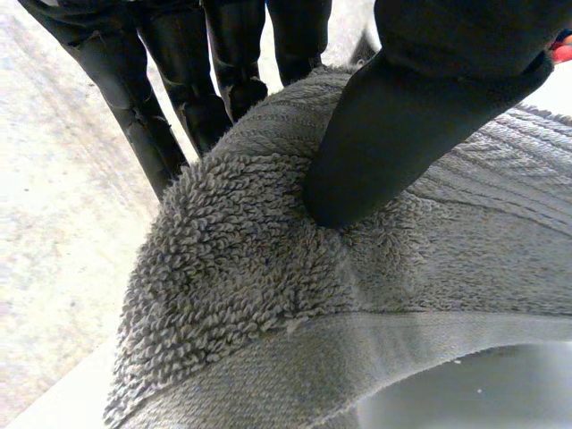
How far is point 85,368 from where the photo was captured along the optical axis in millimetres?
648

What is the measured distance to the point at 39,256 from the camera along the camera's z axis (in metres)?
0.64

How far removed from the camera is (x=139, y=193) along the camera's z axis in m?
0.74

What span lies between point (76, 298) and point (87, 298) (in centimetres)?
1.8

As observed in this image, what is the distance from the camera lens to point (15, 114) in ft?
2.06

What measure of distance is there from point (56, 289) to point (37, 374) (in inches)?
6.07

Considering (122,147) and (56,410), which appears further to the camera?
(122,147)

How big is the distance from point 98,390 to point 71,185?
377mm

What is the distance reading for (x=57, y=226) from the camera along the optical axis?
0.66m

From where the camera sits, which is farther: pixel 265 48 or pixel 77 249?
pixel 265 48

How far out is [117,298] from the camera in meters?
0.71

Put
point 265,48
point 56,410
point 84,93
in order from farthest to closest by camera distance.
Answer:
point 265,48
point 84,93
point 56,410

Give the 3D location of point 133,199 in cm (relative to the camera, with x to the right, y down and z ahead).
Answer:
(-32.2, -3.7, 73.6)

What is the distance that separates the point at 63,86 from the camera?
0.67m

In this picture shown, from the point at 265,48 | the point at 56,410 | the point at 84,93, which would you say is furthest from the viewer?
the point at 265,48

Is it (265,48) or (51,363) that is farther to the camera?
(265,48)

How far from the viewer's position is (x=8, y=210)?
2.027ft

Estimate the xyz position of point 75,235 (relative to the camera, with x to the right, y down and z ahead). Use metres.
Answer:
(-0.409, 0.035, 0.674)

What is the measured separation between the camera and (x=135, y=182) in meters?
0.74

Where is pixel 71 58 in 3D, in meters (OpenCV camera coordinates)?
(-0.421, -0.311, 0.678)

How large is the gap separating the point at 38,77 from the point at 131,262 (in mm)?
390

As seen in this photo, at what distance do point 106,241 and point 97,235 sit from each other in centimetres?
2.1

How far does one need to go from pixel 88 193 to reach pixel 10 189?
122mm
